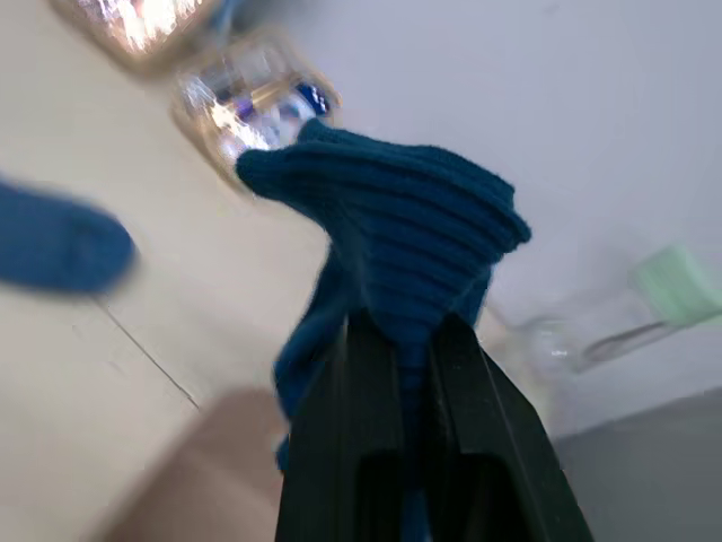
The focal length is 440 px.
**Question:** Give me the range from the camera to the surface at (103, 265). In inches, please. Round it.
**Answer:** 11 in

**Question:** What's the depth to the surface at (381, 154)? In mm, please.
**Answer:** 68 mm

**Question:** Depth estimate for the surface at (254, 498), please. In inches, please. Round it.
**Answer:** 11 in

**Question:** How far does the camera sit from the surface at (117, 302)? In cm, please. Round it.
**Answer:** 30 cm

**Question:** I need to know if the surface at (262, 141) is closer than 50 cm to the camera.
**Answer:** yep

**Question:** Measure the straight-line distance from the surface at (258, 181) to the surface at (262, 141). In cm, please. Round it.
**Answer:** 36 cm

